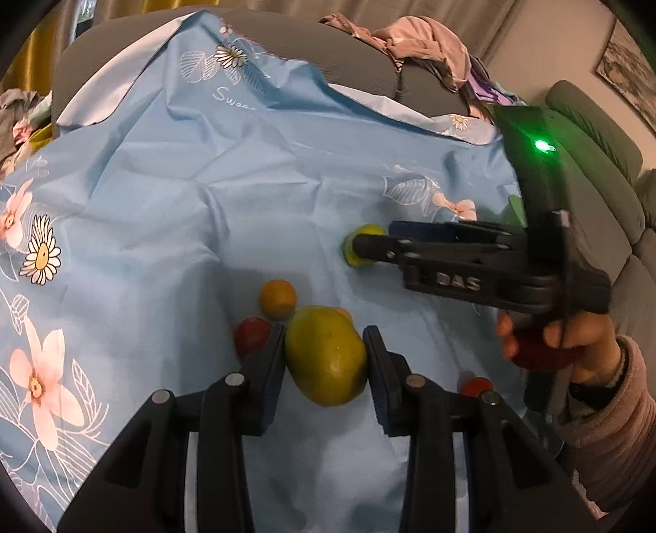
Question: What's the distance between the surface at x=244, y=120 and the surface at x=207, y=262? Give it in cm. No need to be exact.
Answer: 26 cm

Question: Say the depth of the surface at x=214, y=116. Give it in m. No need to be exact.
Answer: 0.29 m

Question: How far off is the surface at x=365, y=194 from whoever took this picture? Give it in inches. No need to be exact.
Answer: 10 in

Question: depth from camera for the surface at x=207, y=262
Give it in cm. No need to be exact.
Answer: 14 cm

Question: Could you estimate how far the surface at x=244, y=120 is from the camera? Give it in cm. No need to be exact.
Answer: 30 cm

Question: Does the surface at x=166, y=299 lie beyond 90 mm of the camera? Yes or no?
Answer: Yes

